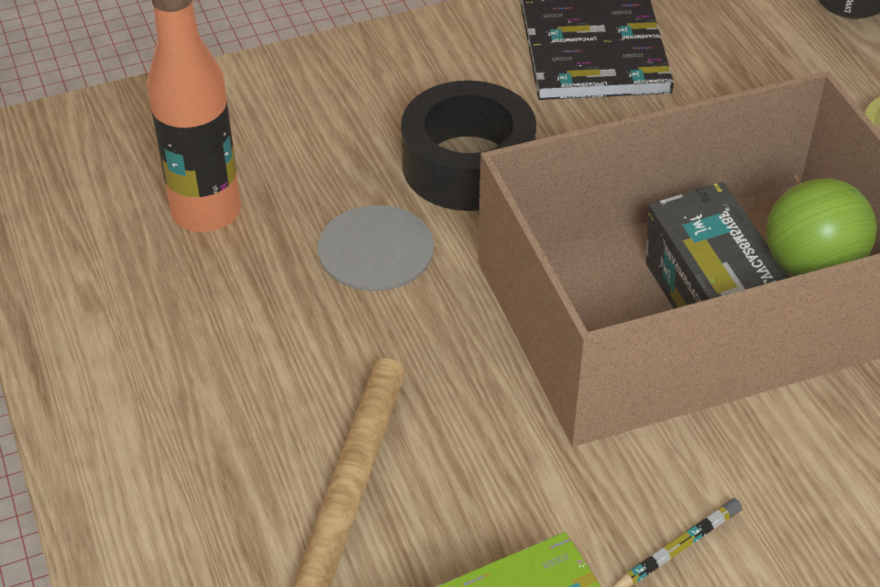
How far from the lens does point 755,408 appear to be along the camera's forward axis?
1.114 m

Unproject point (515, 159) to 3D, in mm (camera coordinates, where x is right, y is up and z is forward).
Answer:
(58, 103, 1140)

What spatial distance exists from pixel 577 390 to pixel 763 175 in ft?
1.059

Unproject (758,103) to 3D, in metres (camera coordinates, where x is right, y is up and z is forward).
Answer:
(0.255, 0.152, 1.188)

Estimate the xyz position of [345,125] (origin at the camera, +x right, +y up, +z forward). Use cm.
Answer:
(-8.6, 15.2, 133.5)

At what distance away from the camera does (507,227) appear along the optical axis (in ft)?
3.643

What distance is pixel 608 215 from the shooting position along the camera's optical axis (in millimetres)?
1223

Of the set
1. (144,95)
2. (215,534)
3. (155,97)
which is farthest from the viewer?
(144,95)

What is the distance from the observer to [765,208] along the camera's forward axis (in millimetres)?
1257

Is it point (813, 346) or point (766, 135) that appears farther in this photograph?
point (766, 135)

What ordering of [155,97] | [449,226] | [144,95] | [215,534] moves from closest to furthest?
[215,534] < [155,97] < [449,226] < [144,95]

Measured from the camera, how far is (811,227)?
106.2 cm

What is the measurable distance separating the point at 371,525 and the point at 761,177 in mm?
464

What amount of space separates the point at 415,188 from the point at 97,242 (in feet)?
0.889

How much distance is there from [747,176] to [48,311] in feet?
1.924

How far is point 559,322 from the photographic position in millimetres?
1044

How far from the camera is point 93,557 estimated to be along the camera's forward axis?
1.026m

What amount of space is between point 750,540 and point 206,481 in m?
0.388

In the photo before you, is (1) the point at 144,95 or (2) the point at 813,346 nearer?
(2) the point at 813,346

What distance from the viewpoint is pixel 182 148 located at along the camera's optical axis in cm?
117.5

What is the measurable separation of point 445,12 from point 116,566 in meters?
0.671

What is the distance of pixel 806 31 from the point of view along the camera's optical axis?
1428mm

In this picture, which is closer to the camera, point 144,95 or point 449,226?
point 449,226
